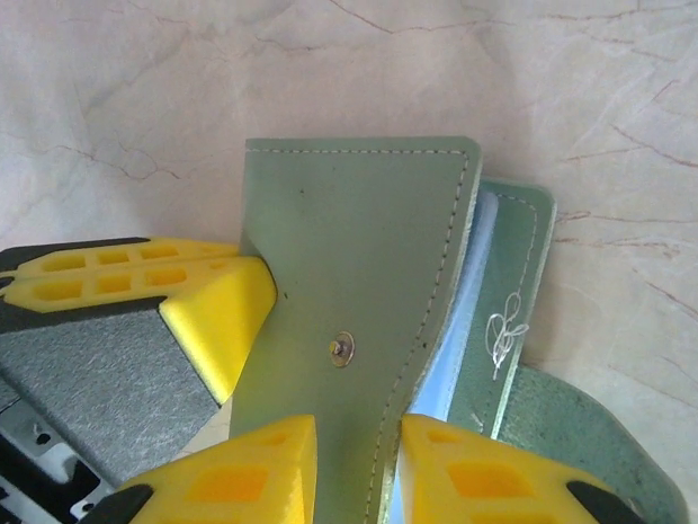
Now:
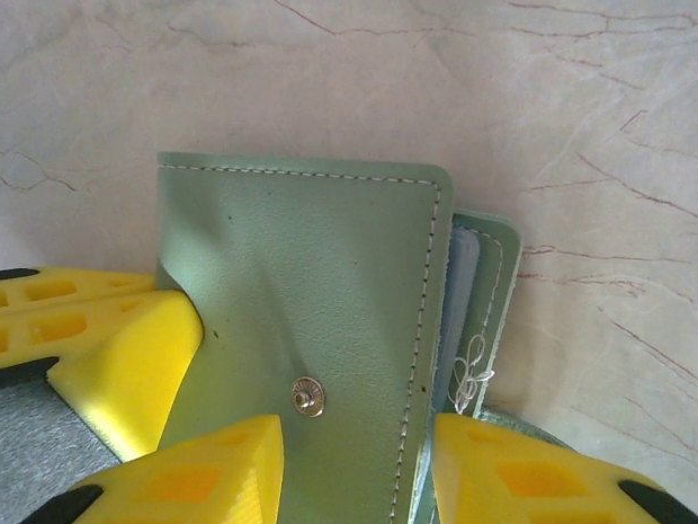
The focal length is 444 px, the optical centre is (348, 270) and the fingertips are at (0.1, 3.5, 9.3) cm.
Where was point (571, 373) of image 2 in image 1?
[607, 332]
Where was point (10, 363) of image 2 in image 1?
[133, 297]
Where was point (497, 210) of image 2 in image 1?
[534, 179]
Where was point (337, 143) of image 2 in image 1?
[393, 127]
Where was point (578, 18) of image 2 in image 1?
[610, 1]
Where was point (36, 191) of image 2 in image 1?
[150, 180]
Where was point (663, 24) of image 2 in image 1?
out of view
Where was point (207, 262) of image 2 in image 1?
[281, 231]
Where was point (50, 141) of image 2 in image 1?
[161, 138]
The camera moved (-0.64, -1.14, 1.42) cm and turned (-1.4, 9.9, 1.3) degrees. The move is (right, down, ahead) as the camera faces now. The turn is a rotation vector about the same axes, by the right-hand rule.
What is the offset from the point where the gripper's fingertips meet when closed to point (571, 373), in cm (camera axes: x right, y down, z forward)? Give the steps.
Match in image 1: (607, 332)
Lens distortion: small
Without the rotation = (607, 332) rotated by (1.4, -9.9, -1.3) degrees = (513, 312)
Parallax in y = 312 − 373 = -61 px
Pixels from centre = 312 − 270 = 42 px
Depth = (focal length × move down − pixels from centre × move ahead) ÷ parallax = (444 × (-1.14) − 42 × 1.42) ÷ (-61) = (-506.16 − 59.64) ÷ (-61) = -565.8 ÷ (-61) = 9.3 cm
Right of the camera = (x − centre x) × depth ÷ focal length = (571 − 348) × 9.3 ÷ 444 = 4.7 cm
Down from the camera = (y − centre y) × depth ÷ focal length = (373 − 270) × 9.3 ÷ 444 = 2.2 cm
Offset = (right, down, depth) − fingertips = (4.7, 2.2, 9.3) − (0.1, 3.5, 9.3) = (4.6, -1.3, 0.0) cm
Between the fingers? maybe
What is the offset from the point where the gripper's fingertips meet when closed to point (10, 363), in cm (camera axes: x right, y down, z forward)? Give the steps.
Match in image 1: (133, 297)
Lens distortion: small
Without the rotation = (133, 297) rotated by (1.4, -9.9, -1.3) degrees = (30, 295)
Parallax in y = 295 − 363 = -68 px
Pixels from centre = 295 − 270 = 25 px
Depth = (focal length × move down − pixels from centre × move ahead) ÷ parallax = (444 × (-1.14) − 25 × 1.42) ÷ (-68) = (-506.16 − 35.5) ÷ (-68) = -541.66 ÷ (-68) = 8.0 cm
Right of the camera = (x − centre x) × depth ÷ focal length = (10 − 348) × 8.0 ÷ 444 = -6.1 cm
Down from the camera = (y − centre y) × depth ÷ focal length = (363 − 270) × 8.0 ÷ 444 = 1.7 cm
Offset = (right, down, depth) − fingertips = (-6.1, 1.7, 8.0) − (0.1, 3.5, 9.3) = (-6.2, -1.8, -1.3) cm
Between the fingers? no
